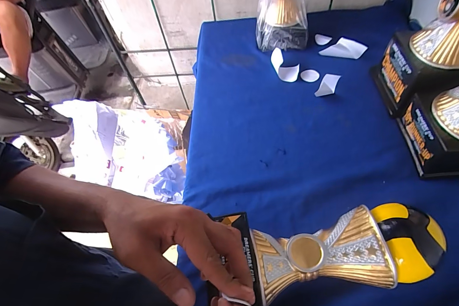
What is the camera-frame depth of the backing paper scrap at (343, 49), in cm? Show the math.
Opposite edges: (322, 49), (363, 54)
Real size across the view ≈ 12.0 cm
Size in pixels = √((363 − 322)² + (54 − 49)²) = 41 px
Focal length ≈ 250 px
Depth = focal length × real size ÷ size in pixels = 250 × 12.0 ÷ 41 = 73.2 cm
